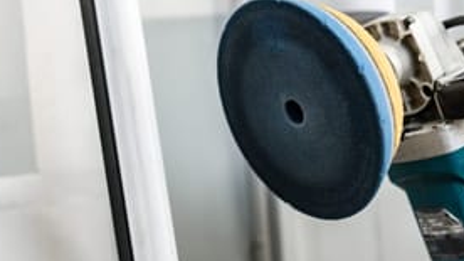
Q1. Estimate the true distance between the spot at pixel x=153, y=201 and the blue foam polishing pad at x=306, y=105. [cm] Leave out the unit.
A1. 15.7

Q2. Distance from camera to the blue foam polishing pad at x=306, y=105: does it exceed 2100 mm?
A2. no

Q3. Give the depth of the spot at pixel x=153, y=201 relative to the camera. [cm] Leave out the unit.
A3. 106.3

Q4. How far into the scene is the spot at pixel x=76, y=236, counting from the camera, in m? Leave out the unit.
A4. 1.193

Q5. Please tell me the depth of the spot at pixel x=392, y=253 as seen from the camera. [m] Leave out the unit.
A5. 1.303

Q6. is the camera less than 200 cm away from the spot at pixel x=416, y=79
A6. yes

